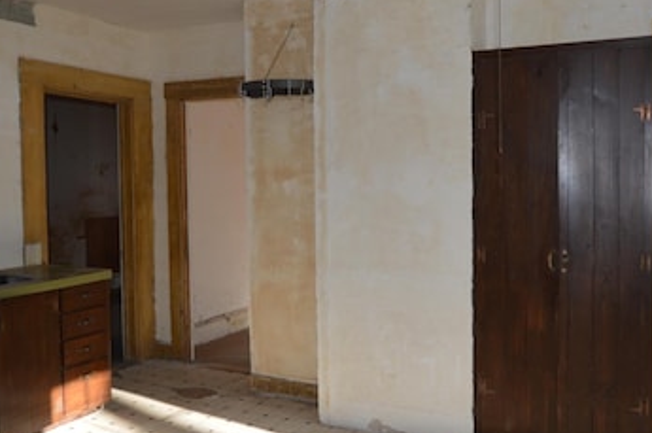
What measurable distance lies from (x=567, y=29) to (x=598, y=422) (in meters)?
2.17

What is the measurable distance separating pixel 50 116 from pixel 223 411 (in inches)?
164

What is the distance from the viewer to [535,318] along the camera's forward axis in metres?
3.53

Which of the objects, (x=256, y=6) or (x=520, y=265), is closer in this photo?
(x=520, y=265)

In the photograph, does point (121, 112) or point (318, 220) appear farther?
point (121, 112)

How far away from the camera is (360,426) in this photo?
13.4 feet

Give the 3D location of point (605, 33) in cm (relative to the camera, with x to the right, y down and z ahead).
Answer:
(155, -101, 340)

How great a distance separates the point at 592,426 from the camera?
340 centimetres

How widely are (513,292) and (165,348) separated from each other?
3427 millimetres

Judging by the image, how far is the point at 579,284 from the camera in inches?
134

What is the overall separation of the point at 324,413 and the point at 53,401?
1684 millimetres

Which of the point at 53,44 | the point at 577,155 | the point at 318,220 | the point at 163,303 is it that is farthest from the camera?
the point at 163,303

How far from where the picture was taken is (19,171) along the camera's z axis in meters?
4.79

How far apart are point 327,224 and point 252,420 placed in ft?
4.56

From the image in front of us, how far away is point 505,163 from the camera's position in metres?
3.57

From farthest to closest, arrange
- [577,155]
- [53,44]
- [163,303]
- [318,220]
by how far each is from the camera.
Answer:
[163,303], [53,44], [318,220], [577,155]

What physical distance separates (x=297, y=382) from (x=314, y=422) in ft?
1.63

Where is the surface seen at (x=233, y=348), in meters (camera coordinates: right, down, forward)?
(-0.83, 1.21, 6.07)

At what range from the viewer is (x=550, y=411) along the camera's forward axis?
351 cm

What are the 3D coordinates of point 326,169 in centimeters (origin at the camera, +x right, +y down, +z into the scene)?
(1, -30, 413)

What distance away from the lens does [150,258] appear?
585 cm

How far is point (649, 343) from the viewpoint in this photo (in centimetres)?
325

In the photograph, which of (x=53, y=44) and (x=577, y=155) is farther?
(x=53, y=44)
